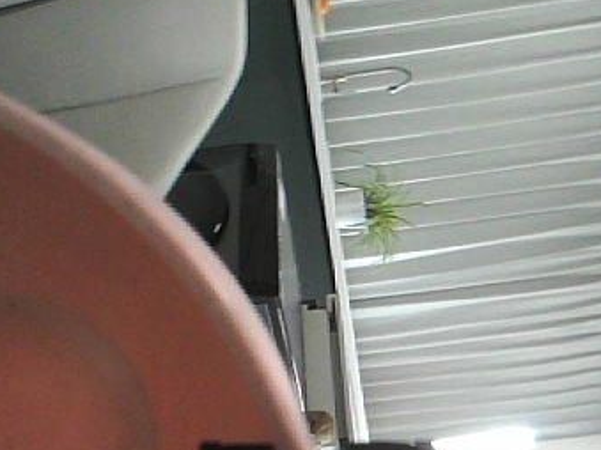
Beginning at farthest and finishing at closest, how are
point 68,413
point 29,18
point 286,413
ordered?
point 29,18
point 68,413
point 286,413

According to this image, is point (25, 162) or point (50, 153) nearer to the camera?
point (50, 153)

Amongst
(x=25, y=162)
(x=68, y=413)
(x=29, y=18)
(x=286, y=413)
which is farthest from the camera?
(x=29, y=18)

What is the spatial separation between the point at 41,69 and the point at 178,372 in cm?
97.8

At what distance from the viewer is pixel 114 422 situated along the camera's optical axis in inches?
6.27

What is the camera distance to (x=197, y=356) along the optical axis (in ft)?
0.476

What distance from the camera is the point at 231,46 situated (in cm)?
112.8

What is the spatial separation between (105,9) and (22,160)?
976 millimetres

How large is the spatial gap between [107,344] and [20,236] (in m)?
0.025

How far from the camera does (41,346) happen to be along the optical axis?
0.521 feet

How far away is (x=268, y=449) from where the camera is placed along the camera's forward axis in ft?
0.348

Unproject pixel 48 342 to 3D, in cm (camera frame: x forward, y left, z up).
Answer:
(15.9, 4.6, -2.2)

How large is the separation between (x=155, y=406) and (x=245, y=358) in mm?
60

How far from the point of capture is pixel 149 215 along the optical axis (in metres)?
0.105

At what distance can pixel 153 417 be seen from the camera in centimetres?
15.8

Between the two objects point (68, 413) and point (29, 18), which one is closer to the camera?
point (68, 413)

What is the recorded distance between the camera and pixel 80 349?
6.23 inches

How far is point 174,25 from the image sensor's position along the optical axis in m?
1.085

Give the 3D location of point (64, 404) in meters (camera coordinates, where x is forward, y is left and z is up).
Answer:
(0.160, 0.043, -0.033)

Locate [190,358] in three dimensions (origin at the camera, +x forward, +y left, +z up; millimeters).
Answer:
(146, 19, -23)

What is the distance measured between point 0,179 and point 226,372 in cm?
4.7

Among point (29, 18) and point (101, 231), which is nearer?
point (101, 231)

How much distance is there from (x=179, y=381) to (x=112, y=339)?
0.050 feet
